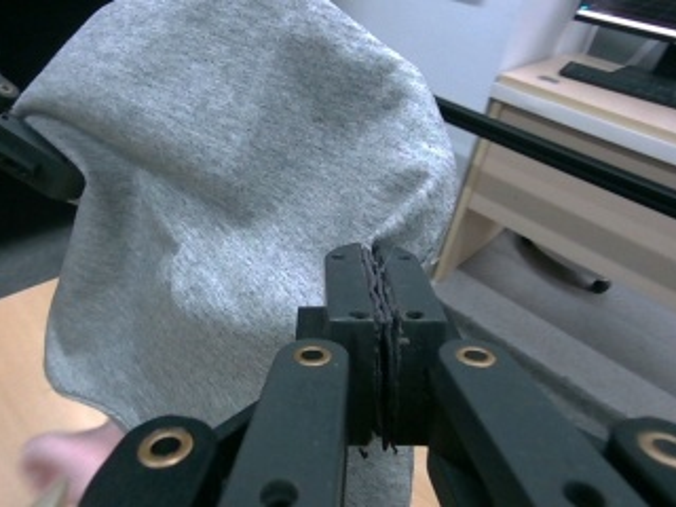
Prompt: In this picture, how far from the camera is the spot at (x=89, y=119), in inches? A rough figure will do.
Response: approximately 7 in

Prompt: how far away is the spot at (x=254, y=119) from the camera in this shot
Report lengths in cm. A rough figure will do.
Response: approximately 16 cm

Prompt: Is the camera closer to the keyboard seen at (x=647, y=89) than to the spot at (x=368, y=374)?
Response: no

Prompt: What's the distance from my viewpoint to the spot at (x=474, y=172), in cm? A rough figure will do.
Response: approximately 141 cm

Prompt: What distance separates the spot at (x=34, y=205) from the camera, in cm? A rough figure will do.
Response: approximately 147 cm

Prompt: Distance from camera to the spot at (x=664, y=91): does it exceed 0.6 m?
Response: yes

